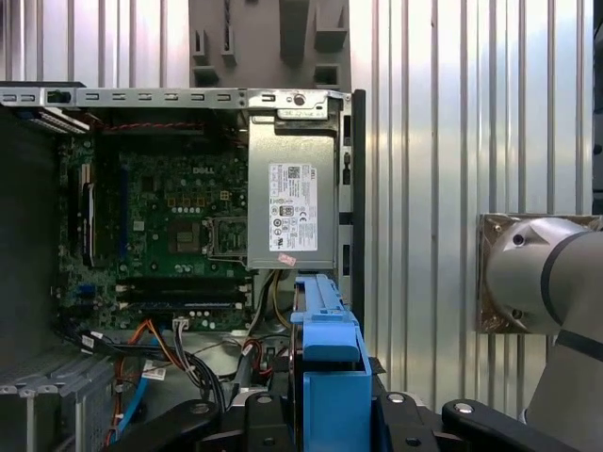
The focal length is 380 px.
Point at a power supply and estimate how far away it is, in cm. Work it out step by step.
Location: (290, 201)
Endpoints: (293, 265), (294, 133)
Size in the image = √((294 - 293)² + (265 - 133)²) = 132 px
Actual size ≈ 11.7 cm
Distance = focal length × actual size / size in the image = 380 × 11.7 / 132 = 33.7 cm
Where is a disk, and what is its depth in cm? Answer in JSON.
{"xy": [325, 349], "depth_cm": 12.0}
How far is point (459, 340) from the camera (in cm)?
50.2
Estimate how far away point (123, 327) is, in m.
0.464
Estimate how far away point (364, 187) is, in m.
0.319
